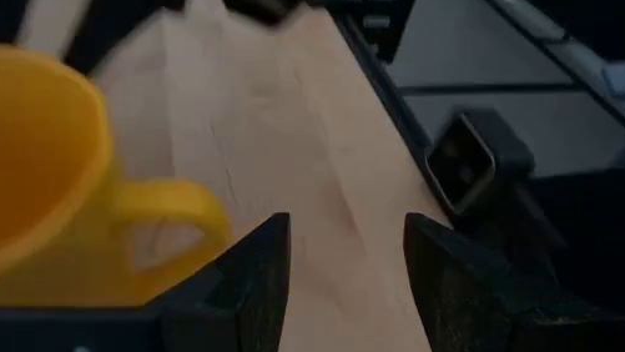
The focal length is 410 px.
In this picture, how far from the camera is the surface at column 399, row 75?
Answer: about 74.7 in
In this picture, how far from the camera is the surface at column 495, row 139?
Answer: about 8.0 in
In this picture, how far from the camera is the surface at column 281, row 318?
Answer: about 3.7 in
